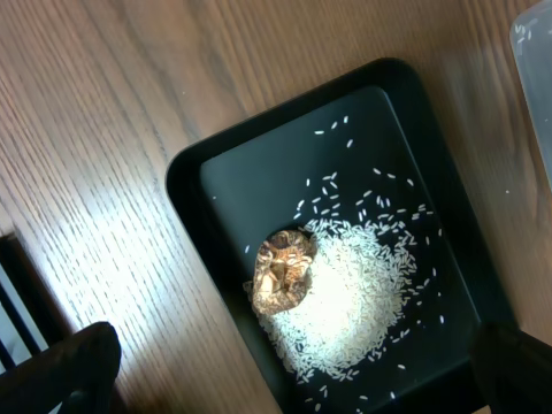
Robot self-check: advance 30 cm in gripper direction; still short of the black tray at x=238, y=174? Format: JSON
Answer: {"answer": false}
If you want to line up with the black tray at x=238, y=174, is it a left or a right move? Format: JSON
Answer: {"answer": "left"}
